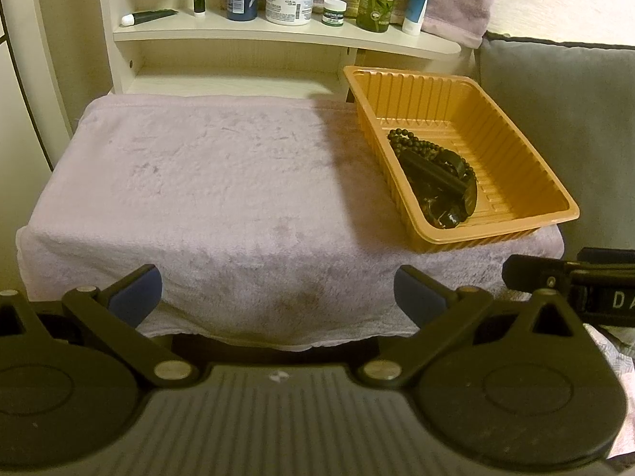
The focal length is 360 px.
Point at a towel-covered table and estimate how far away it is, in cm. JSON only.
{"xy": [216, 189], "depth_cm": 35.0}
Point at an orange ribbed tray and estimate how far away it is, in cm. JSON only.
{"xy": [523, 160], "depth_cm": 35.4}
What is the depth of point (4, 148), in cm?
45.2
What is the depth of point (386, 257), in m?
0.318
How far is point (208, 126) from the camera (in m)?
0.417
